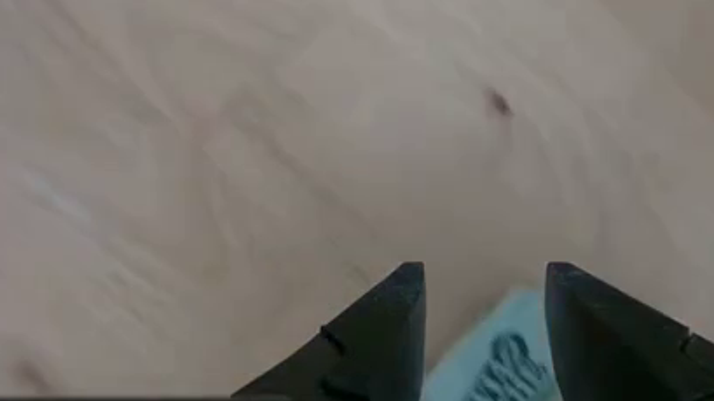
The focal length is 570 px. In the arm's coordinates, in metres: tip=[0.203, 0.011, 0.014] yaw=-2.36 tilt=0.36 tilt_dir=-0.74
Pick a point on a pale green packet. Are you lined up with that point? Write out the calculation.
Pale green packet: at (489, 386)
Where the gripper would land: (475, 263)
Offset right in the image ≈ 0.004 m
Offset up in the image ≈ -0.029 m
Image right, in the arm's axes = (cos(yaw), sin(yaw)) = (cos(-2.36), sin(-2.36)) = (-0.710, -0.704)
Image up, in the arm's axes = (-sin(yaw), cos(yaw)) = (0.704, -0.710)
Move = offset right × image right + offset up × image up = 0.004 × (-0.710, -0.704) + (-0.029) × (0.704, -0.710) = (-0.023, 0.018) m
New position = tip + move = (0.203, 0.011) + (-0.023, 0.018) = (0.180, 0.029) m
Distance to move = √((-0.023)² + 0.018²) = 0.029 m
Lined up (within 0.02 m)? 0.029 ≥ 0.02, so no
